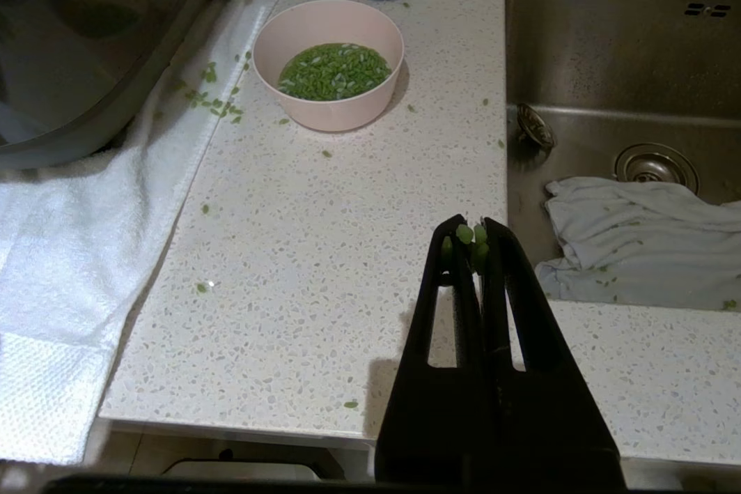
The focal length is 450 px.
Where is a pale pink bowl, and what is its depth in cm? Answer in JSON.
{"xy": [322, 21], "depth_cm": 38.9}
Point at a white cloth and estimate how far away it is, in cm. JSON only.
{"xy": [663, 249], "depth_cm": 57.2}
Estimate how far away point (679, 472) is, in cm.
28.9
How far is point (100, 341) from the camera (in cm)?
30.8
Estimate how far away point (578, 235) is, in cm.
58.5
